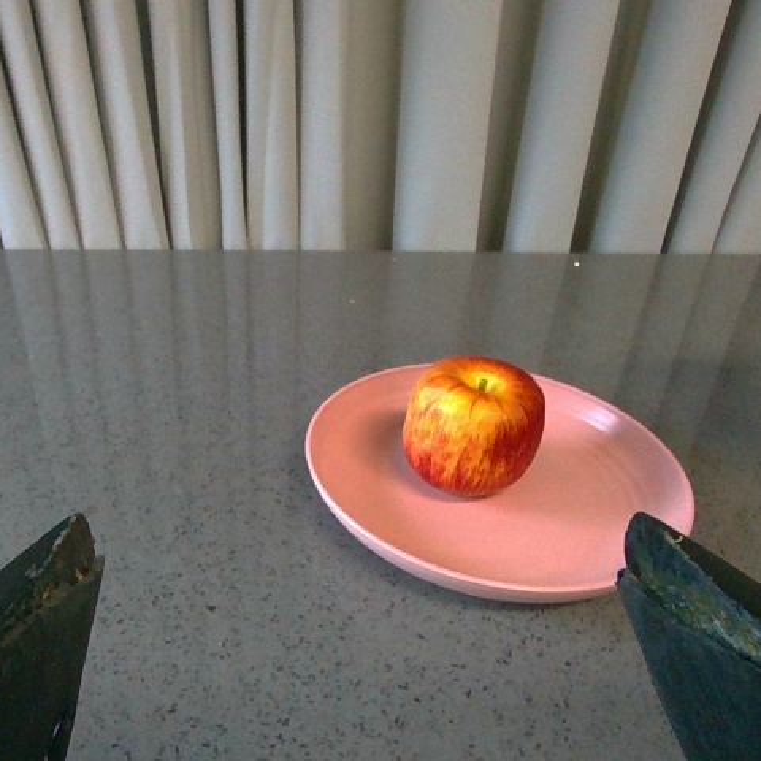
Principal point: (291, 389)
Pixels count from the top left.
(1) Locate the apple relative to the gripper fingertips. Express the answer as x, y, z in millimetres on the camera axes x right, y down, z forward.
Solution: (78, -3, 200)
